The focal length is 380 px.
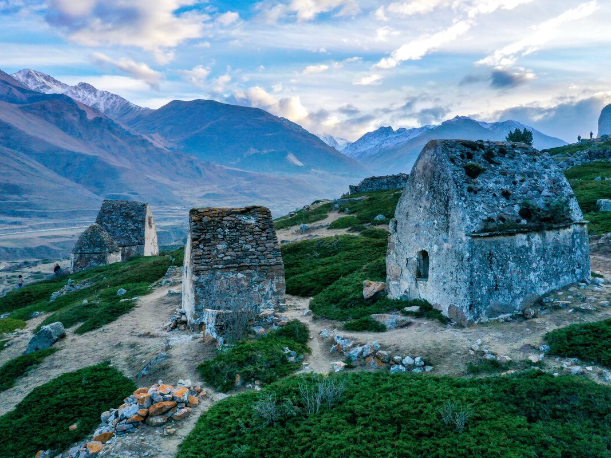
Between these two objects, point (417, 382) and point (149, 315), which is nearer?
point (417, 382)

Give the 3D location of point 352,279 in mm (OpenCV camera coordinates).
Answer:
(2304, 2451, 18556)

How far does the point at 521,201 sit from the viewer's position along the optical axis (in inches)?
510

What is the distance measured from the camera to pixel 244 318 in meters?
13.4

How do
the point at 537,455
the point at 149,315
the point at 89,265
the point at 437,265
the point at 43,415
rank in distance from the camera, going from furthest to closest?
the point at 89,265 → the point at 149,315 → the point at 437,265 → the point at 43,415 → the point at 537,455

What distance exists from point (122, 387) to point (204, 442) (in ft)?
16.8

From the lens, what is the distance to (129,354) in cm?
1409

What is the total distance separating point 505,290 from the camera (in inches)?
463

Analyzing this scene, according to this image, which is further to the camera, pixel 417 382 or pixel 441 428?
pixel 417 382

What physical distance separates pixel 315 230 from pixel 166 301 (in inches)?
639

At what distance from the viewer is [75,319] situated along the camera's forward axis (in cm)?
2031

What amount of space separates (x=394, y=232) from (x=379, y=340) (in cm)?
563

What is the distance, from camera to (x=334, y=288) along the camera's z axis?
58.7 feet

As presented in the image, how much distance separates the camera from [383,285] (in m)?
16.1

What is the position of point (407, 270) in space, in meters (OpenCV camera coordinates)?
(3.99, 1.63, 14.78)

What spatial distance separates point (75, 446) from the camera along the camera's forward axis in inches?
363

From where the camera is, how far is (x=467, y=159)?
43.6 feet

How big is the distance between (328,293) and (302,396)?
9.11 metres

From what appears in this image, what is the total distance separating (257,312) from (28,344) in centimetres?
1029

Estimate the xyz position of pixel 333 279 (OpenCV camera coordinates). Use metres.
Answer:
(1.48, 2.66, 19.96)

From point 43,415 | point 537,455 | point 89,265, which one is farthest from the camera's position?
point 89,265

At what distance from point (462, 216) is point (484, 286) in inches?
88.7

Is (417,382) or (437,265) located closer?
(417,382)
